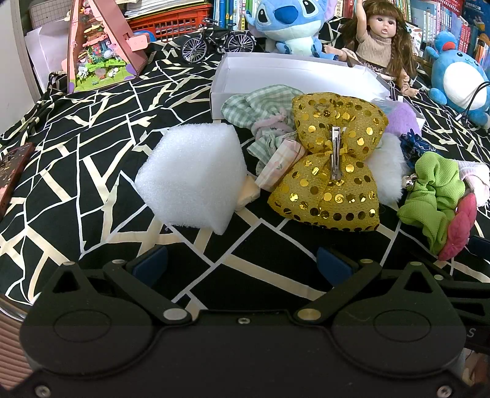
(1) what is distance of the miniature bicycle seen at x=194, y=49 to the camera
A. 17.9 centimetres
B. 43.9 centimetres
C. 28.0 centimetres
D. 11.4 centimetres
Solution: B
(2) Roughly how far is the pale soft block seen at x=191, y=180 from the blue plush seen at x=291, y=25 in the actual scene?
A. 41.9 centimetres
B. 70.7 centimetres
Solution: A
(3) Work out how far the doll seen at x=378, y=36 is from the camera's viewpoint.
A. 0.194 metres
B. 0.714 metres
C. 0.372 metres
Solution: C
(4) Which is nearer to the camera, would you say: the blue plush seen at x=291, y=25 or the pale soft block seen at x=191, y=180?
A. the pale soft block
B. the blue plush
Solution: A
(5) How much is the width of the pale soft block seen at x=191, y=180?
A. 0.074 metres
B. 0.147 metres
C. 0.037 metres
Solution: A
